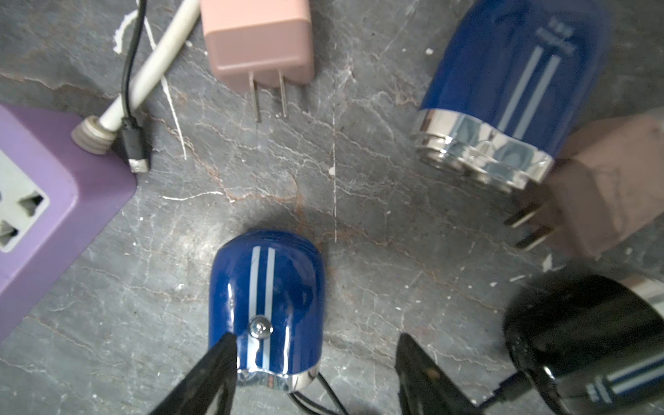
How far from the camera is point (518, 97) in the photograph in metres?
0.088

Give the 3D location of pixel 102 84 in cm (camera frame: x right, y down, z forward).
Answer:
(-11.3, -5.6, 11.0)

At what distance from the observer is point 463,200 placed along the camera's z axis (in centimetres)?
12.8

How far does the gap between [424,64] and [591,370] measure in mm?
152

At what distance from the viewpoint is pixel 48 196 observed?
90 mm

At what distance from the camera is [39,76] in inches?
4.25

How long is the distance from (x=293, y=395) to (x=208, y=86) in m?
0.171

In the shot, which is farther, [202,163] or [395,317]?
[395,317]

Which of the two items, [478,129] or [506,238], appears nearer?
[478,129]

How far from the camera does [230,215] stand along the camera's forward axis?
124mm

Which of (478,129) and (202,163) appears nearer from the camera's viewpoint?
(478,129)

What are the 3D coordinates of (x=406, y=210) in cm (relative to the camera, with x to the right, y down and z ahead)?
(3.9, 0.2, 12.7)

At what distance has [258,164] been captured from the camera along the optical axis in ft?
0.393

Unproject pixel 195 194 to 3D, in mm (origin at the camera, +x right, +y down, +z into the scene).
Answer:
(-73, -6, 121)

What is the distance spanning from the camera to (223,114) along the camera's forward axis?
11.5 centimetres

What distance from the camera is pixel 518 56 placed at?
0.284 feet

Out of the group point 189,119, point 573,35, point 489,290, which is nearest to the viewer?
point 573,35

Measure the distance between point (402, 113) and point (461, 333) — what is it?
0.121 metres

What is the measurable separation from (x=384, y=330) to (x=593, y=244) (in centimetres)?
10.2

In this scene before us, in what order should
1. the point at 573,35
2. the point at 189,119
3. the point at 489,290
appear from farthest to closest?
the point at 489,290, the point at 189,119, the point at 573,35

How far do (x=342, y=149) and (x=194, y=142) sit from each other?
75 mm

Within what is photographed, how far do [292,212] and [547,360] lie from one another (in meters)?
0.142

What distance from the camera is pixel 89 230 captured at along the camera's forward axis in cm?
11.3
